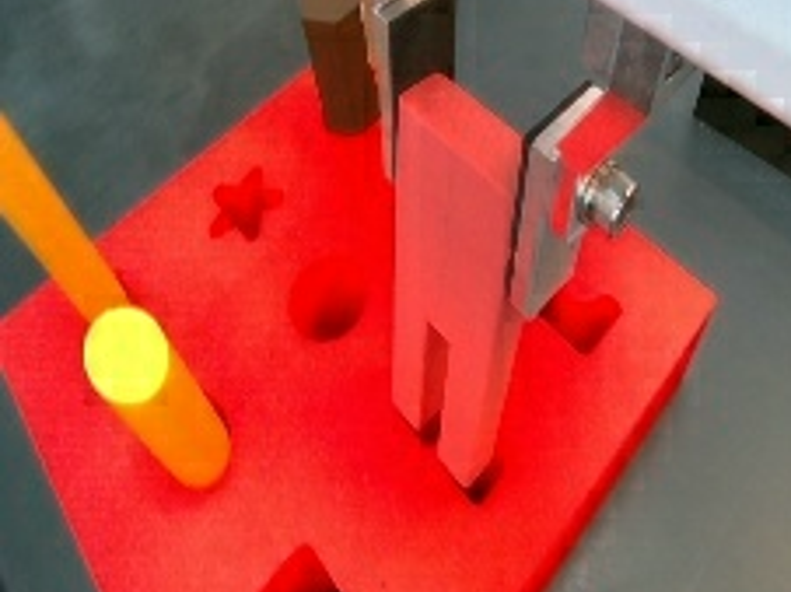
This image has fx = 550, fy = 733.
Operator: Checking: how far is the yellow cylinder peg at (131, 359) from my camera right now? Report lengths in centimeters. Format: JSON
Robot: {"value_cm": 17.4}
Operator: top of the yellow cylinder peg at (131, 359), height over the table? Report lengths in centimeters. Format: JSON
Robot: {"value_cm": 10.0}
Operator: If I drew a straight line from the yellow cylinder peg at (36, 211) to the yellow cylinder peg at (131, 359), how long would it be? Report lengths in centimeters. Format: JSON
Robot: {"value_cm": 5.4}
